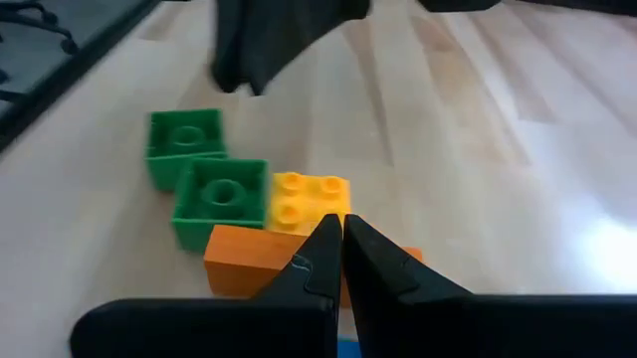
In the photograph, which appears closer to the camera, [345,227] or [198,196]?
[345,227]

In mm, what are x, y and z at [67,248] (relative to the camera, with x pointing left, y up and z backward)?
(92, -26, -119)

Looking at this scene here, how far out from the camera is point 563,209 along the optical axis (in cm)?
16.6

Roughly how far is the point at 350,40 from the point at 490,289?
21.9 cm

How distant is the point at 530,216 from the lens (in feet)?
0.524

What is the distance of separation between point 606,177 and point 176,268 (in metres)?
0.235

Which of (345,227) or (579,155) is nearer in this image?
(345,227)

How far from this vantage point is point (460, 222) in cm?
15.1

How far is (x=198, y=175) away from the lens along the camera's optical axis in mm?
129

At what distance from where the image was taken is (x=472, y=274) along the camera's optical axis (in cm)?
13.3

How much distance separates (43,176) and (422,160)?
0.181m

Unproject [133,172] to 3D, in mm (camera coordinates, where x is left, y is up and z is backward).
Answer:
(83, 2, -147)

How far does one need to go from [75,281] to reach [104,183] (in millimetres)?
46

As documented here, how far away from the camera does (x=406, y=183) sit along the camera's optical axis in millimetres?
165

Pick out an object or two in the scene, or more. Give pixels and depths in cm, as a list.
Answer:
- orange block [249, 261]: 9.8 cm
- yellow block [311, 199]: 11.7 cm

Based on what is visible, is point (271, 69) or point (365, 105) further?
point (365, 105)

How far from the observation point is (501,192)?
0.554 ft

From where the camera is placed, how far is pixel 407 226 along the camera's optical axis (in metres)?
0.146
